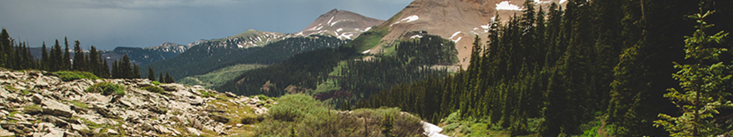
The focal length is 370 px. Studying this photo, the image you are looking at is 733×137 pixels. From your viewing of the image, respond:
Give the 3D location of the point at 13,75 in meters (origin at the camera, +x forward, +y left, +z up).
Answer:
(22.97, 23.31, -0.50)

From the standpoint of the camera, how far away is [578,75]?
36.1 metres

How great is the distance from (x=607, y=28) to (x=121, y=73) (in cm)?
8551

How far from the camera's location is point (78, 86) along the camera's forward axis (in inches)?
934

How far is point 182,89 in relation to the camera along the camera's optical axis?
3010 centimetres

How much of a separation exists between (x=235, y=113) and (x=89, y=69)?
70.0 metres

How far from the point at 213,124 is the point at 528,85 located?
3617 cm

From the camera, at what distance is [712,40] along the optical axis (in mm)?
8071

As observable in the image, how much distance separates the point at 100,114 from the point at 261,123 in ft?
27.0

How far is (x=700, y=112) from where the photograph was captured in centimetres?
750

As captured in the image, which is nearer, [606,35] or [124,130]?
[124,130]

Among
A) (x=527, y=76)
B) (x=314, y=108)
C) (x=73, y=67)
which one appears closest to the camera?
(x=314, y=108)

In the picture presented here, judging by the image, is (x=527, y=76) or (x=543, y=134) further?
(x=527, y=76)

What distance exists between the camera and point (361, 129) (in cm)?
2585

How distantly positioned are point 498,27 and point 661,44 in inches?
2097

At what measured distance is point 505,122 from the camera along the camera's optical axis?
45420mm

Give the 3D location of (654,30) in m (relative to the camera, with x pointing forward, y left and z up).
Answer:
(18.77, -13.63, 1.82)

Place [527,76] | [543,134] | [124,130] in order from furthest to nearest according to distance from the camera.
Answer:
1. [527,76]
2. [543,134]
3. [124,130]

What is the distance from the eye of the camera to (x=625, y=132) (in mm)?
19839

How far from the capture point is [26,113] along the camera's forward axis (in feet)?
50.2

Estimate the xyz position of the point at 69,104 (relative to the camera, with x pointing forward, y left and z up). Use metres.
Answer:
(17.75, 15.02, -1.83)

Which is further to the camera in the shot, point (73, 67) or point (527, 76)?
point (73, 67)

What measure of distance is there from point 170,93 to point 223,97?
471cm
